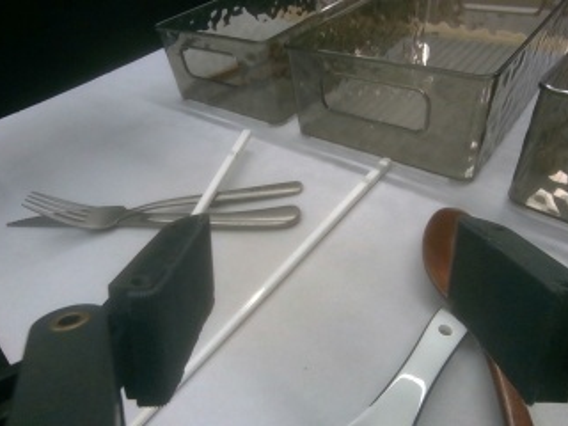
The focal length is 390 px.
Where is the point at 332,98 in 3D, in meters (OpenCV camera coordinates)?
(0.037, -0.085, 0.286)

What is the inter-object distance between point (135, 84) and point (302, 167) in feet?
0.965

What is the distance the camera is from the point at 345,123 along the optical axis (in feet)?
0.961

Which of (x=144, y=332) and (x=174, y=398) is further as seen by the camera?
(x=174, y=398)

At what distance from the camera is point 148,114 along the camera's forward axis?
41.5 cm

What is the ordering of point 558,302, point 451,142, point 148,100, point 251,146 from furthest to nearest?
point 148,100
point 251,146
point 451,142
point 558,302

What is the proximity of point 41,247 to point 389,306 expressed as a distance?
0.243 m

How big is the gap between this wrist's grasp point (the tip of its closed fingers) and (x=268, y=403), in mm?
102

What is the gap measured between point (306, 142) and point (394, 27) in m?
0.195

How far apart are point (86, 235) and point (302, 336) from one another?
0.181m

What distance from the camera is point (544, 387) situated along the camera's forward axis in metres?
0.070

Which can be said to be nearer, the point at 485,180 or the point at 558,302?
the point at 558,302

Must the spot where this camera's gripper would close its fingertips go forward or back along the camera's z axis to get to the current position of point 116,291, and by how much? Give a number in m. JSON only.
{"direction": "back", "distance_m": 0.044}

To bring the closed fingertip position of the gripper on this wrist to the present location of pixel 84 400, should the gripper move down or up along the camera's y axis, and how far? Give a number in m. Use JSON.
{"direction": "down", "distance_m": 0.017}

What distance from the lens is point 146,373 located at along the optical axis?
0.228ft

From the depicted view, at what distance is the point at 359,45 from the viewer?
1.219ft

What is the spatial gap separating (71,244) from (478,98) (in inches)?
11.09

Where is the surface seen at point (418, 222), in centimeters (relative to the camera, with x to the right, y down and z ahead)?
(8.4, 0.6, 24.0)

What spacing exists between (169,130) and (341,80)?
18.9 cm

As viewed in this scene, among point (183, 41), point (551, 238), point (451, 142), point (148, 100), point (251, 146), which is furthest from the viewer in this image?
point (148, 100)

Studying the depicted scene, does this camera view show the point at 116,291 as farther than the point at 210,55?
No

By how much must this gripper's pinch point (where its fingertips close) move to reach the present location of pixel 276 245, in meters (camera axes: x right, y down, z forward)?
(-0.017, 0.014, 0.132)

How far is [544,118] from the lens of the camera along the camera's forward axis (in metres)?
0.193

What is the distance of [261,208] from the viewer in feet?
0.898

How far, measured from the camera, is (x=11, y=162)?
14.97 inches

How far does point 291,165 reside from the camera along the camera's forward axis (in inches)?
12.01

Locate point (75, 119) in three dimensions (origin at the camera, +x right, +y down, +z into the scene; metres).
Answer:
(-0.230, -0.103, 0.432)
